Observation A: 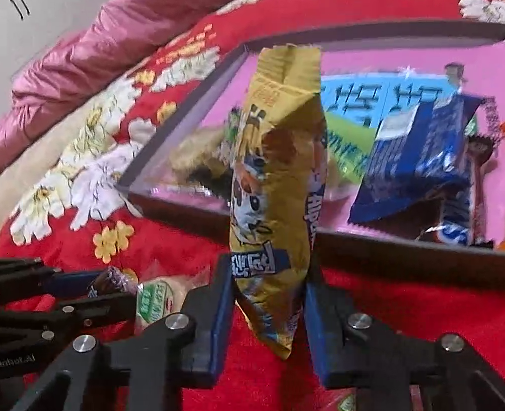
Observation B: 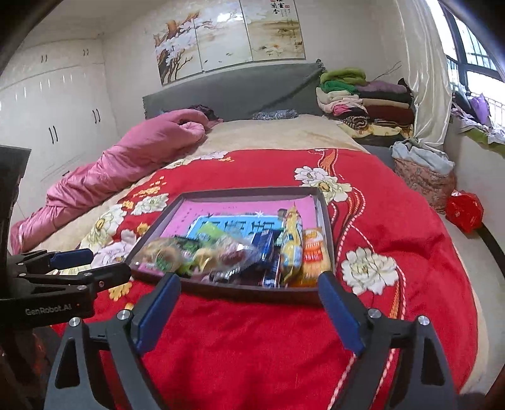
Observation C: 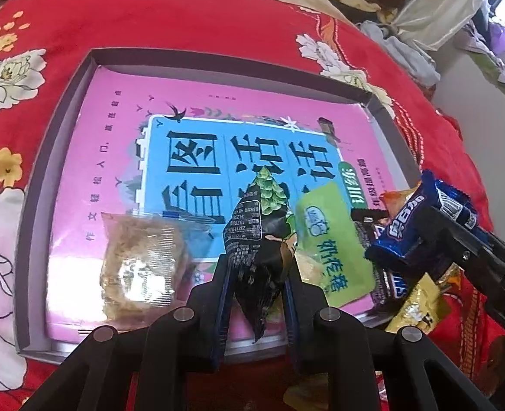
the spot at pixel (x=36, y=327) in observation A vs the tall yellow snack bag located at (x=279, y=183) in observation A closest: tall yellow snack bag located at (x=279, y=183) in observation A
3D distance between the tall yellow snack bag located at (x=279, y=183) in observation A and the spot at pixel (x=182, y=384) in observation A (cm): 6
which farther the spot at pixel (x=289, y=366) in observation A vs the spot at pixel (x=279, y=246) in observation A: spot at pixel (x=289, y=366) in observation A
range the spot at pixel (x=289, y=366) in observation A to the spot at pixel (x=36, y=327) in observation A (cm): 13
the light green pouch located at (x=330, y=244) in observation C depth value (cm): 17
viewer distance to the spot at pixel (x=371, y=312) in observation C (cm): 16
